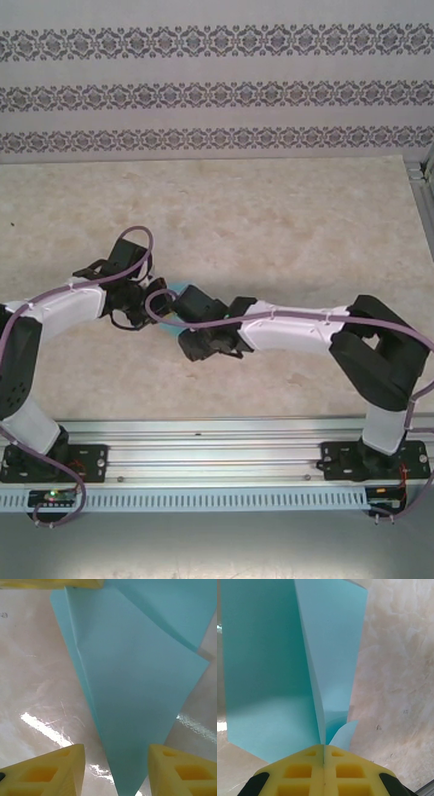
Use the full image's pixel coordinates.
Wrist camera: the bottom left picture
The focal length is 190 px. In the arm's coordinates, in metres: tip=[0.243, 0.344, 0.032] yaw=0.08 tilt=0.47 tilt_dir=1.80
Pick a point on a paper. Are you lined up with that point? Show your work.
Paper: at (140, 683)
Going straight down, the gripper lands at: (119, 738)
Gap right in the image ≈ 0.013 m
Gap up in the image ≈ 0.033 m
Image right, in the arm's axes = (cos(yaw), sin(yaw)) = (cos(0.08), sin(0.08)) = (0.997, 0.080)
Image up, in the arm's axes = (-sin(yaw), cos(yaw)) = (-0.080, 0.997)
Move = gap right * image right + gap up * image up = 0.013 * (0.997, 0.080) + 0.033 * (-0.080, 0.997) = (0.010, 0.034) m
Target = tip + move = (0.243, 0.344) + (0.010, 0.034) = (0.253, 0.378) m
Length of the move = sqrt(0.010^2 + 0.034^2) = 0.035 m
Lined up (within 0.02 m)? 0.035 >= 0.02, so no
